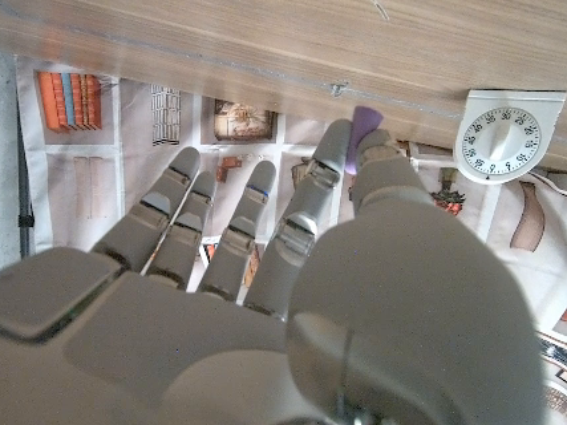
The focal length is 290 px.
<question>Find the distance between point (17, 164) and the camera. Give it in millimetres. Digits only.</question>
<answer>663</answer>
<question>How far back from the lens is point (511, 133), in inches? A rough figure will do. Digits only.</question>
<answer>13</answer>
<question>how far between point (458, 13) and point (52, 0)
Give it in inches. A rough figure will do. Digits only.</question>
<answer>14</answer>
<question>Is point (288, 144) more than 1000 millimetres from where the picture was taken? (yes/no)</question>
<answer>no</answer>
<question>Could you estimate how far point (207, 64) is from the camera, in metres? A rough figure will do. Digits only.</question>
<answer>0.40</answer>
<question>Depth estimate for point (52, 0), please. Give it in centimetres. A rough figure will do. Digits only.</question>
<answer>28</answer>
